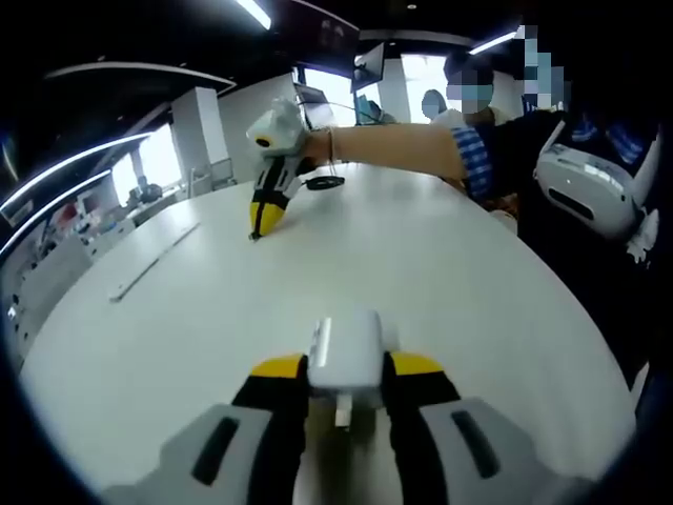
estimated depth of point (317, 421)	9.4 centimeters.
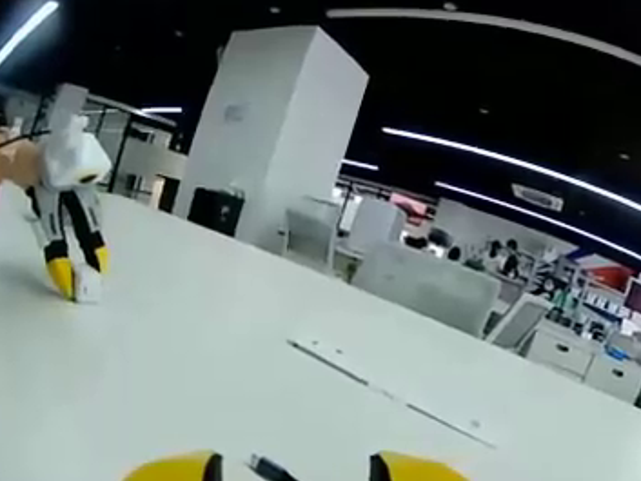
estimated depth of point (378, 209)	270.5 centimeters.
